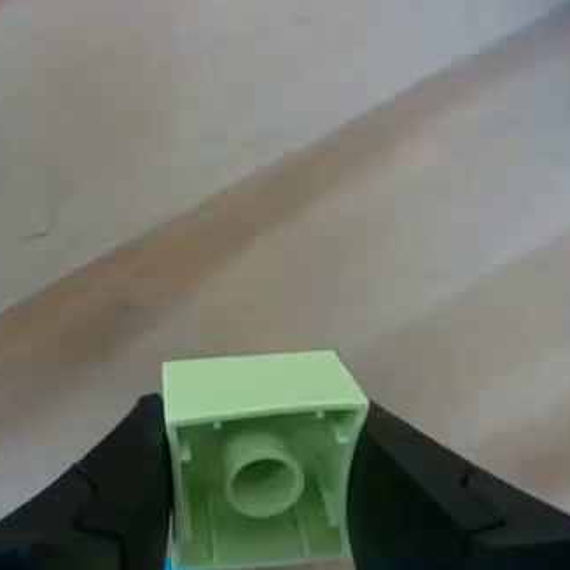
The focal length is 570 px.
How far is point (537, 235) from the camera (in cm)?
12.3
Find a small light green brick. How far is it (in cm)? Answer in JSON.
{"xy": [263, 411], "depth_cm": 8.7}
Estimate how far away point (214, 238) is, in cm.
11.0
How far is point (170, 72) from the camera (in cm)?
9.7
